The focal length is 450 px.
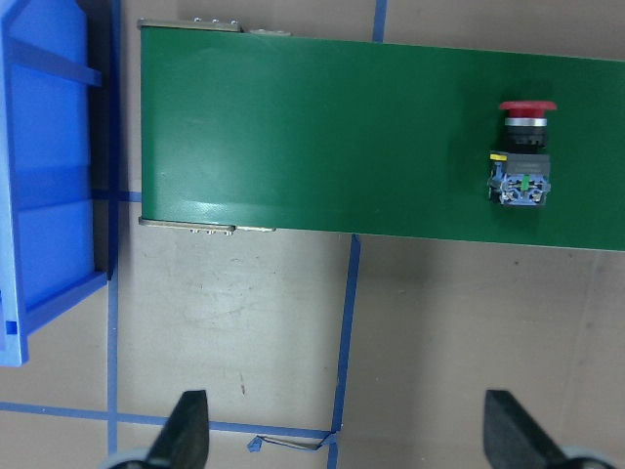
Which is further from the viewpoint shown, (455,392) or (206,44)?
(455,392)

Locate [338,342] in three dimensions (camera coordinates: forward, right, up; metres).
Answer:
(0.466, 0.024, -0.109)

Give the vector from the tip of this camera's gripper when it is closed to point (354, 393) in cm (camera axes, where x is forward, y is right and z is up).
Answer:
(31.6, 3.0, -10.8)

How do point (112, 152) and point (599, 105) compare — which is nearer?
point (599, 105)

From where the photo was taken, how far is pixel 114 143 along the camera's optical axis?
43.1 centimetres

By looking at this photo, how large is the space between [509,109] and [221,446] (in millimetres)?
435

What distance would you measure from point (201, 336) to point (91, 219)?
0.158 metres

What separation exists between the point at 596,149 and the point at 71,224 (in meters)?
0.448

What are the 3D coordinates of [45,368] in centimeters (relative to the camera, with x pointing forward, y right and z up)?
(47.5, -28.4, -13.9)

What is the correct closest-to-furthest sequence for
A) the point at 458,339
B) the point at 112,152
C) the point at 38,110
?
the point at 38,110, the point at 112,152, the point at 458,339

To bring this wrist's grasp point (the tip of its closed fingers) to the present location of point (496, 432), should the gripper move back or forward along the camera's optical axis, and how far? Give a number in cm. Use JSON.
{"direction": "back", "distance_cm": 2.6}

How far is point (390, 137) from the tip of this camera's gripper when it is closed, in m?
0.247

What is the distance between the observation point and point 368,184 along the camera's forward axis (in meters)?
0.367

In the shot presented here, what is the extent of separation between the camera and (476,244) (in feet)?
1.462

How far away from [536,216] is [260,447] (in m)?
0.362

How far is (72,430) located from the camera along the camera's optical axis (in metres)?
0.488

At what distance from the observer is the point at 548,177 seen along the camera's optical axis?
34.2 centimetres

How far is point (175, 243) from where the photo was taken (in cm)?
44.8

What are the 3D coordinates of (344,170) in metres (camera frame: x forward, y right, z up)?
(0.366, 0.024, 0.053)

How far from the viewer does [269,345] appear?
46.8cm

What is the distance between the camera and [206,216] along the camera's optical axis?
1.218 feet

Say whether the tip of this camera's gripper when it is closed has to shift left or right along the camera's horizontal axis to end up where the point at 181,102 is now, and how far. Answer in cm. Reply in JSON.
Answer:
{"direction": "left", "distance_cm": 11.8}

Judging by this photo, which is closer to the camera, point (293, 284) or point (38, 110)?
point (38, 110)

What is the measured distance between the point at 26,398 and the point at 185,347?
0.601 feet

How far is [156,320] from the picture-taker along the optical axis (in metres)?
0.464

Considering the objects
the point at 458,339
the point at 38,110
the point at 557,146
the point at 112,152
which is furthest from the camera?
the point at 458,339

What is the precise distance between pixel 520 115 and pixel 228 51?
23.0 centimetres
